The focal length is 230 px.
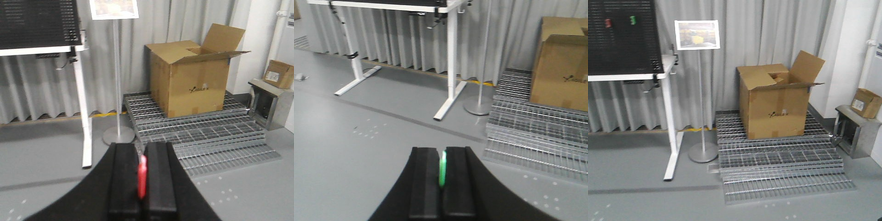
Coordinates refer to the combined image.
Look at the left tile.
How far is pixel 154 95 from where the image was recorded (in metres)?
2.054

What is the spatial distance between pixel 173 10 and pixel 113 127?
1.183 metres

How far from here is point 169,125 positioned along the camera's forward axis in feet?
5.846

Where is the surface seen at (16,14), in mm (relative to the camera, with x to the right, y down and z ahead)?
(-646, -439, 1172)

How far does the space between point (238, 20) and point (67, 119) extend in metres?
1.868

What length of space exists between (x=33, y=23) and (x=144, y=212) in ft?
4.384

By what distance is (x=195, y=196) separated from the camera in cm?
7.7

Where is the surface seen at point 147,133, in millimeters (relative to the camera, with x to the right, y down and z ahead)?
(37, 248, 1705)

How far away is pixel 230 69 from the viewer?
241.4 centimetres

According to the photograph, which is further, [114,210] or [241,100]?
[241,100]

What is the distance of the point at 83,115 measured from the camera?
171.1cm

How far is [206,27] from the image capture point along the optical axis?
7.001ft

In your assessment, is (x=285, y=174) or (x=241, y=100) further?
(x=241, y=100)

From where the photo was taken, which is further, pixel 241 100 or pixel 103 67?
pixel 241 100

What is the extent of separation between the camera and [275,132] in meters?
2.008

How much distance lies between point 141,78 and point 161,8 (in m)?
0.673

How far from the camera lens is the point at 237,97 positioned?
2464mm
